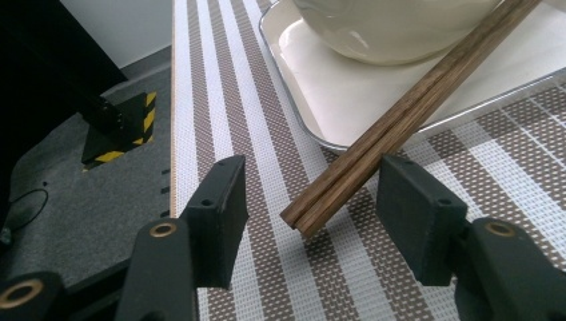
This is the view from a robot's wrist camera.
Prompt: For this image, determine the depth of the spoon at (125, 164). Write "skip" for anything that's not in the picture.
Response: skip

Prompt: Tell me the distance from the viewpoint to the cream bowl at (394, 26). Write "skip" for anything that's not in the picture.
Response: Roughly 12.0 cm

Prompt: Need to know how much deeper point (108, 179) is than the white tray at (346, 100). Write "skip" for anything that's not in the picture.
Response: Roughly 92.7 cm

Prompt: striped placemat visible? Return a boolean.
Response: True

